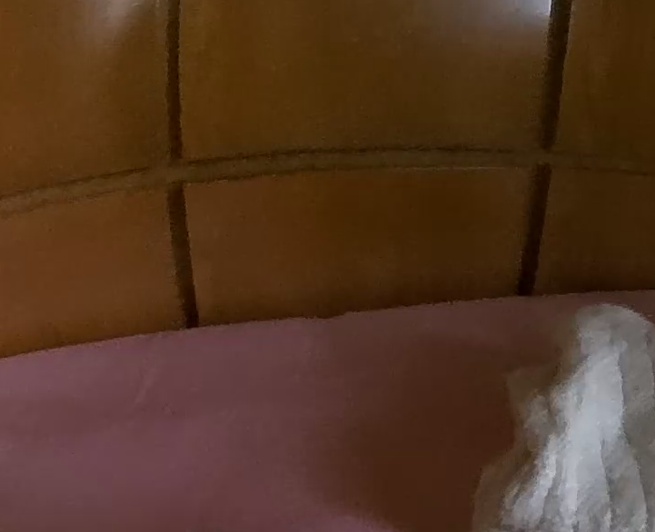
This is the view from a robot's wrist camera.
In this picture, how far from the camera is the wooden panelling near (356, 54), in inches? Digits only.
20.4
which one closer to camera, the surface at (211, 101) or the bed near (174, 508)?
bed near (174, 508)
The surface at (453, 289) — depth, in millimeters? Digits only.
649
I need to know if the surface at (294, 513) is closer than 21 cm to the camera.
no
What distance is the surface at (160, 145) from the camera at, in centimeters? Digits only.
53.1
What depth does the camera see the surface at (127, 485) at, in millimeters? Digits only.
379
